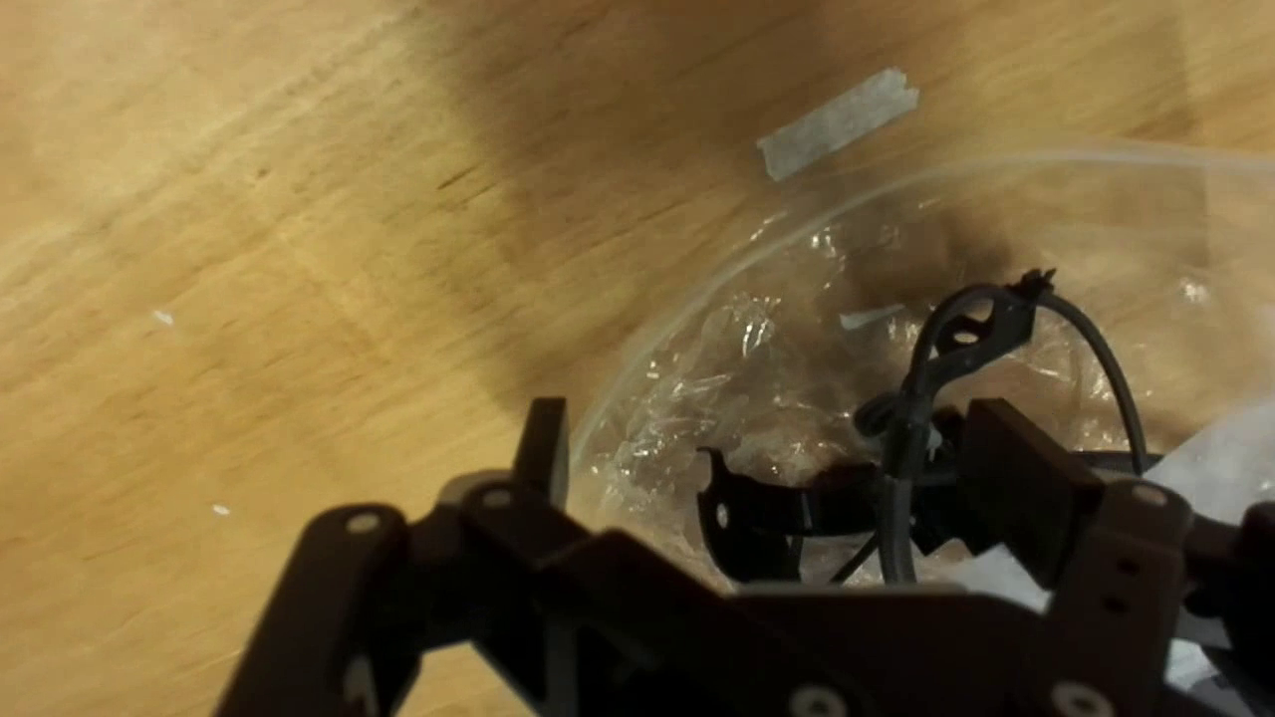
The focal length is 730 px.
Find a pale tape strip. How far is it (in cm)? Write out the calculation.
Position in the image: (837, 122)
Opposite edges: (765, 162), (907, 84)
Apparent span = √((907 − 765)² + (162 − 84)²) = 162 px
Physical span ≈ 4.1 cm
Distance from the camera = focal length × physical span / apparent span = 730 × 4.1 / 162 = 18.5 cm
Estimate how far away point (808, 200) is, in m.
0.207
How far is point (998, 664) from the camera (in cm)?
8.3
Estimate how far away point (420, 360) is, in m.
0.226
